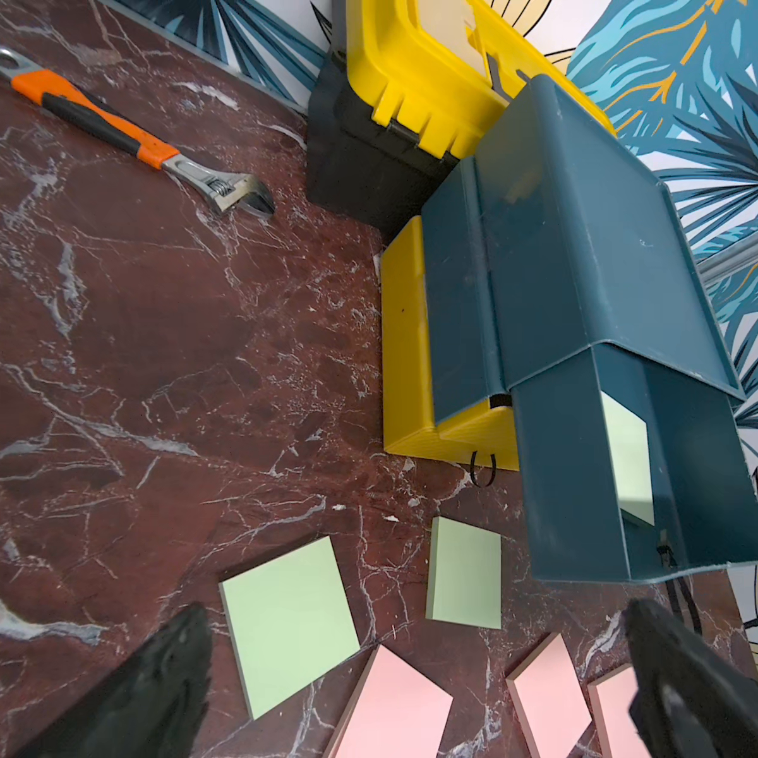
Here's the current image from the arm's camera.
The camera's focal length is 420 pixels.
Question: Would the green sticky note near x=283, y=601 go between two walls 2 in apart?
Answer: no

